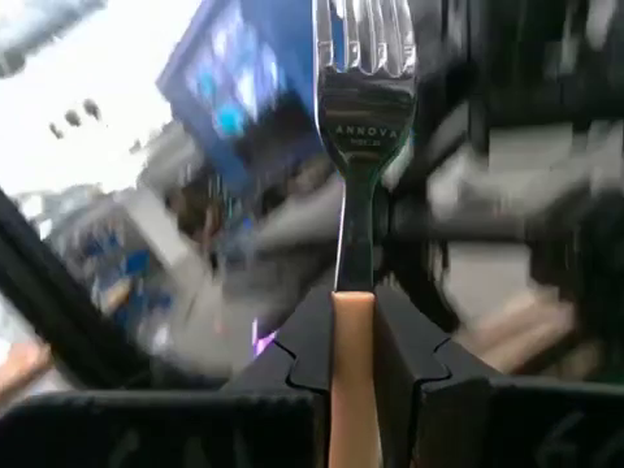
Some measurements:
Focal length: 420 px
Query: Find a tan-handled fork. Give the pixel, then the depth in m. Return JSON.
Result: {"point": [360, 143], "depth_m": 0.10}
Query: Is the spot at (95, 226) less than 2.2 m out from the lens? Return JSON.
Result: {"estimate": false}
